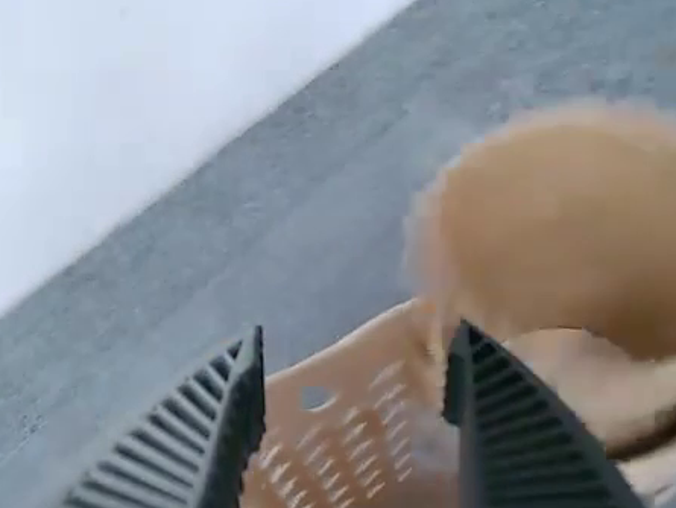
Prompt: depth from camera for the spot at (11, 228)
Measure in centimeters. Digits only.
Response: 43.3

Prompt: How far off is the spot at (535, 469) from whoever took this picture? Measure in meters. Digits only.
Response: 0.093

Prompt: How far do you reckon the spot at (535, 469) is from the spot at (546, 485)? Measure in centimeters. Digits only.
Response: 0.3

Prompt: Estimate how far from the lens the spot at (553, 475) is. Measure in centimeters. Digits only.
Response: 9.2

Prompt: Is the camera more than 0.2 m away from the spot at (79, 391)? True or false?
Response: True.

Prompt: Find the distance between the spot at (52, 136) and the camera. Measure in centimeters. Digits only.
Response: 42.2

